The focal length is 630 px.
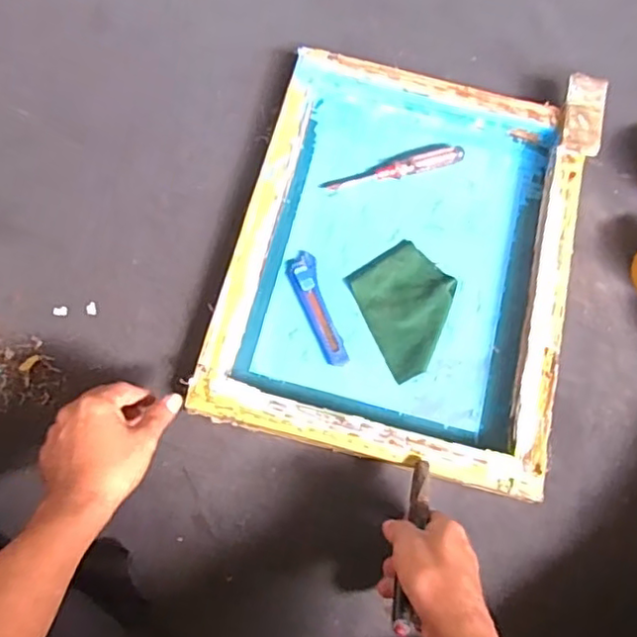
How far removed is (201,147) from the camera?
746 millimetres

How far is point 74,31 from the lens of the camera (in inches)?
31.15

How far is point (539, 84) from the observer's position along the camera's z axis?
0.817 m

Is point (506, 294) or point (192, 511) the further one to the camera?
point (506, 294)

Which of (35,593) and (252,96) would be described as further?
(252,96)

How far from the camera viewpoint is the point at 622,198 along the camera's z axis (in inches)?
29.61

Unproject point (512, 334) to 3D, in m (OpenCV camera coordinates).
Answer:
(0.213, 0.018, 0.691)

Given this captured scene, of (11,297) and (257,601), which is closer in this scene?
(257,601)

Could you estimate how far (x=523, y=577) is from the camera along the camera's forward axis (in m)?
0.611

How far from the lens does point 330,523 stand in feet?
2.046

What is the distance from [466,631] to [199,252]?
0.461 metres

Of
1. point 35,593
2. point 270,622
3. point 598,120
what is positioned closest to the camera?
point 35,593

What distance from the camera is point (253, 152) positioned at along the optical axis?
0.740 m

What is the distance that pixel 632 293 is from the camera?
2.325ft

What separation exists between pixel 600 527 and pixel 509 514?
0.088 meters

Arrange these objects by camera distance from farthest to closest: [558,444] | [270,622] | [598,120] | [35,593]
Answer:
[598,120], [558,444], [270,622], [35,593]

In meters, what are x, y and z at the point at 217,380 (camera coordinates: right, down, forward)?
(-0.101, 0.061, 0.629)

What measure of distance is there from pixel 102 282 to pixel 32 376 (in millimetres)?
124

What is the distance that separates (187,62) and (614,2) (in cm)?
56.6

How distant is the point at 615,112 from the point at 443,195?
0.850 feet

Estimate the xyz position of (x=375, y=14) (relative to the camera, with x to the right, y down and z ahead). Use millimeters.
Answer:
(73, -393, 816)

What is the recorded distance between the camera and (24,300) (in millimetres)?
673

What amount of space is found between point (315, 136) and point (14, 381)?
432mm
